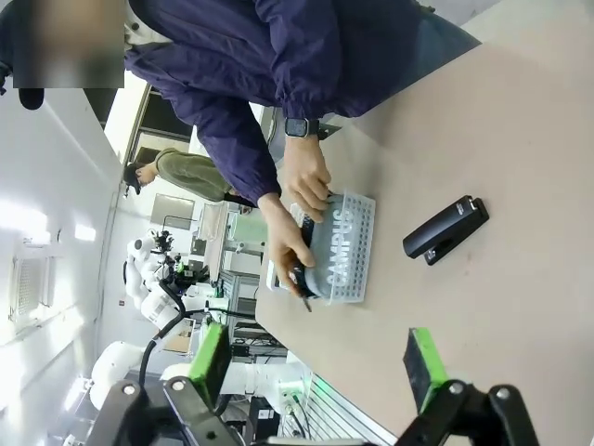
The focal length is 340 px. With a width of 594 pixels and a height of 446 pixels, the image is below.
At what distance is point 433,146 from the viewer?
518 millimetres

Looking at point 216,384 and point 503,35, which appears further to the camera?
point 503,35

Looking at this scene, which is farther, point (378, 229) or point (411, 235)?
point (378, 229)

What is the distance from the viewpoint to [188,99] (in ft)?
2.223

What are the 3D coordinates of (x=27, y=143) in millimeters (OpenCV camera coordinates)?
(-2453, -839, 2404)

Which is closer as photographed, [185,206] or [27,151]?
[27,151]

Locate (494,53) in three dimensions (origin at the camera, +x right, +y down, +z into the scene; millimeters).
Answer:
(286, -252, 366)

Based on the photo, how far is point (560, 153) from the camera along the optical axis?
27.5 centimetres

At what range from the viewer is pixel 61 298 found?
3438 millimetres

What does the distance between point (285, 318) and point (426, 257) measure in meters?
0.755

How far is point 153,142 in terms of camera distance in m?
5.191

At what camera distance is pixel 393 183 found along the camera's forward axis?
637 mm

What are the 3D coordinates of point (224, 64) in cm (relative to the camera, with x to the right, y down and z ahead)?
(-12.7, -32.5, 59.0)

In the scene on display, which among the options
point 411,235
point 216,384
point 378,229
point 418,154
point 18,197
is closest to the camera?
point 216,384

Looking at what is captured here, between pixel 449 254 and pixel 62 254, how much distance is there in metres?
4.220

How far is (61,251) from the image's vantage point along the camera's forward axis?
341.5cm

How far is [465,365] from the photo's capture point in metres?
0.393

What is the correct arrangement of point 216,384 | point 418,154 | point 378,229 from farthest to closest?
point 378,229, point 418,154, point 216,384

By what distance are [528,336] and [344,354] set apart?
18.61 inches

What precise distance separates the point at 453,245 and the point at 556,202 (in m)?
0.160

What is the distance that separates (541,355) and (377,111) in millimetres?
616

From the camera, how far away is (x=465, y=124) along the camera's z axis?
43.7cm

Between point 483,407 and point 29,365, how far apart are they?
3869 mm
